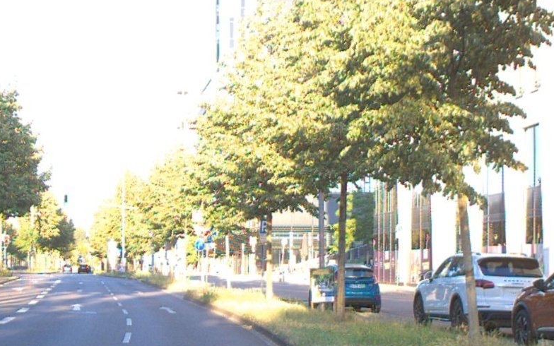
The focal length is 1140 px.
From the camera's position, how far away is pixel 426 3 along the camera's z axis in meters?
16.9

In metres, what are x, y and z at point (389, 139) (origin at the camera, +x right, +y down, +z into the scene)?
(1.49, -0.42, 15.56)

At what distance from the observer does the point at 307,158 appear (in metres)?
24.8

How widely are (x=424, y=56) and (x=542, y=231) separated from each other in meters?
34.2

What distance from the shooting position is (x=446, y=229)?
60.5 m

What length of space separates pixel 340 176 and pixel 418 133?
10.3 metres

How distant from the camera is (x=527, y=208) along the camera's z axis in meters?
50.4

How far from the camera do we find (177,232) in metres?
74.5

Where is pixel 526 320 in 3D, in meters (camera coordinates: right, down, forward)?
(4.19, 2.37, 19.50)

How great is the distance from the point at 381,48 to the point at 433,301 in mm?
11861

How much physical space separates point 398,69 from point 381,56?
434mm

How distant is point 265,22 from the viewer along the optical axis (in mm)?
35962

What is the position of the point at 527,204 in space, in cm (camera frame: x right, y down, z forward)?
(1076, 134, 5046)

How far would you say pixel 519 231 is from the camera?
50789 mm

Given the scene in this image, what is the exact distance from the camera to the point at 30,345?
65.2 feet

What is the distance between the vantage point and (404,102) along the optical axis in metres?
15.7
